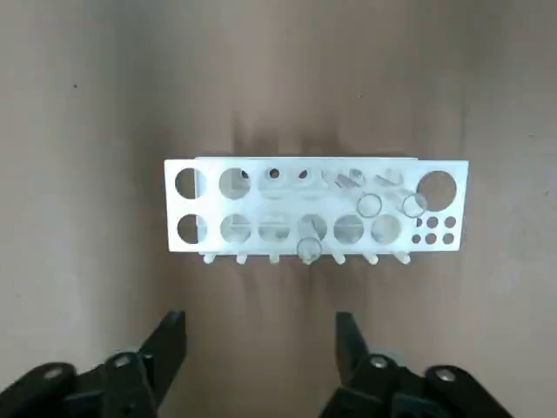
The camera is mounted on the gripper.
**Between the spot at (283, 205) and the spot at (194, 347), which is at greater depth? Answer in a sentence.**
Of the spot at (283, 205) and the spot at (194, 347), the one farther from the camera is the spot at (194, 347).

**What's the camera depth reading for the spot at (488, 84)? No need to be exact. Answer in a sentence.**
In camera coordinates, the spot at (488, 84) has a depth of 324 mm.

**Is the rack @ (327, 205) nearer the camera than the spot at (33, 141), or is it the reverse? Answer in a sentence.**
Between the rack @ (327, 205) and the spot at (33, 141), the one more in the foreground is the rack @ (327, 205).

